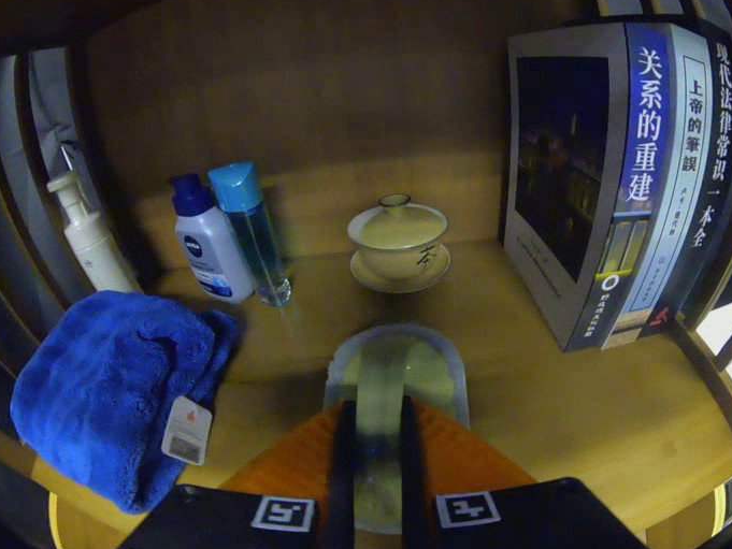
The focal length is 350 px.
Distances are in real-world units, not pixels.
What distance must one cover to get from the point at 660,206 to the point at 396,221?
0.205 meters

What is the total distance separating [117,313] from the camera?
0.232 meters

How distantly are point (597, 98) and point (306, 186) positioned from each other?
0.288m

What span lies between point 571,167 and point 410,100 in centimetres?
17.5

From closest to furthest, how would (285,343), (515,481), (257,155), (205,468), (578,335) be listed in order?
(515,481), (205,468), (578,335), (285,343), (257,155)

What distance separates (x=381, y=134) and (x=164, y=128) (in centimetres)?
23.7

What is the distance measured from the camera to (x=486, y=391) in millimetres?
217

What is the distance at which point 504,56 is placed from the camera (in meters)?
0.254

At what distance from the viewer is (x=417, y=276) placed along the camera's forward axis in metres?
0.310

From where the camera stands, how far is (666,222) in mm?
150

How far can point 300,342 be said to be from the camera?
0.941 ft

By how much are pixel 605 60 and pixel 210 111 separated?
345 millimetres

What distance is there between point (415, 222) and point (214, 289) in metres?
0.212

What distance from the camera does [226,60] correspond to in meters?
0.265

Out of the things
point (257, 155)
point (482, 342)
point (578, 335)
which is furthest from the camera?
point (257, 155)

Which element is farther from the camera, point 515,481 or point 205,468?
point 205,468

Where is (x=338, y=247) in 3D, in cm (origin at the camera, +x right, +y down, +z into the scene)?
(-3.2, -3.5, 40.5)

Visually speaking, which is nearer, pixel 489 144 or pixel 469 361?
pixel 469 361

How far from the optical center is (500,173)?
334 mm

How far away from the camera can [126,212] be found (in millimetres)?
376

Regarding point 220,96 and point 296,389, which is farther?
point 220,96

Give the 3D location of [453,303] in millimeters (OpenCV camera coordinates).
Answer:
(76, 30, 303)

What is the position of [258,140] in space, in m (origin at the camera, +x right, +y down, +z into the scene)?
(-0.110, -0.155, 0.322)
